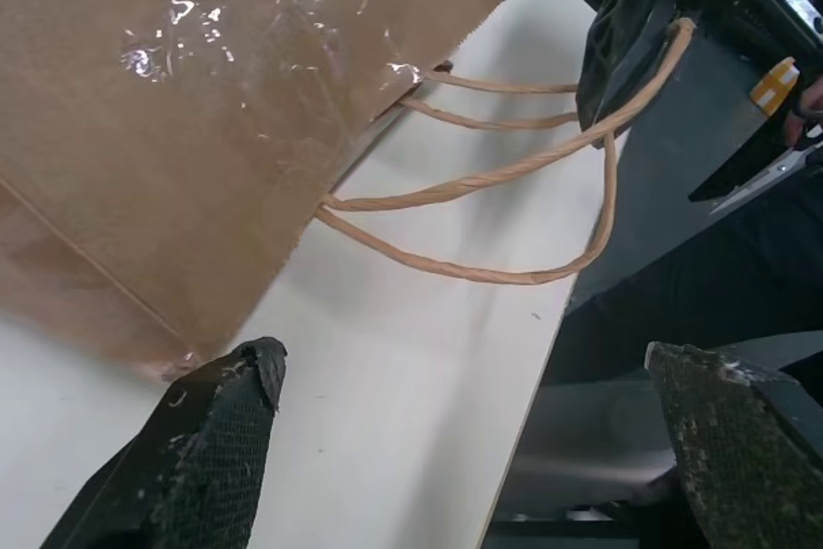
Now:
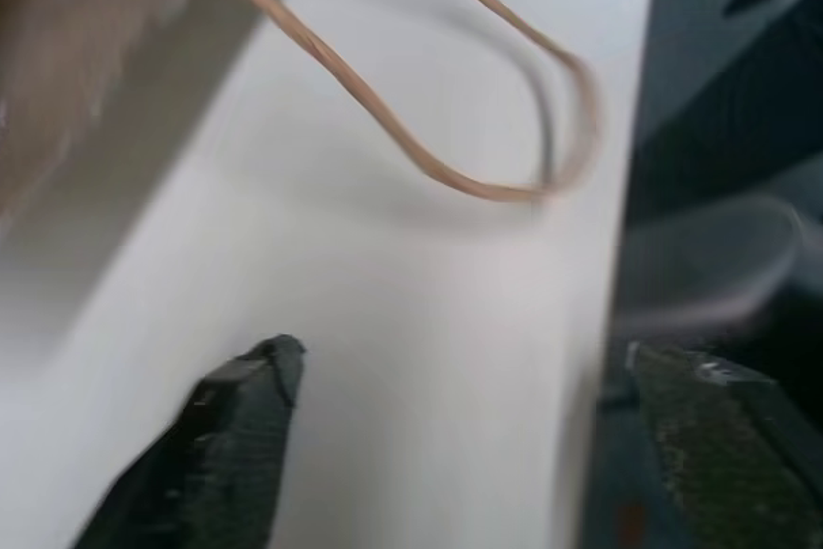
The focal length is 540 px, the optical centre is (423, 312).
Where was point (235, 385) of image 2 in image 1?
on the gripper
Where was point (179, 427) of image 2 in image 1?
on the gripper
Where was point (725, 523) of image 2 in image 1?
on the gripper
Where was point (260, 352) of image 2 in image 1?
on the gripper
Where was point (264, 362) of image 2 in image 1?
on the gripper
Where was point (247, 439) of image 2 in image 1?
on the gripper
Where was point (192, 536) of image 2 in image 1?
on the gripper
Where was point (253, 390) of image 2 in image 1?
on the gripper
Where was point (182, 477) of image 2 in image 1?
on the gripper
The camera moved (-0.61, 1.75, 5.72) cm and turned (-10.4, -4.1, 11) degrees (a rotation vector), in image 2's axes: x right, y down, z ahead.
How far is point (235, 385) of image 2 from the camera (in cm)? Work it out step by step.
In image 1: it moves with the camera, so can't triangulate
Depth by eye ~ 7.6 cm
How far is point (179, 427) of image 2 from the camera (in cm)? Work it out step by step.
In image 1: it moves with the camera, so can't triangulate
Depth by eye ~ 7.2 cm
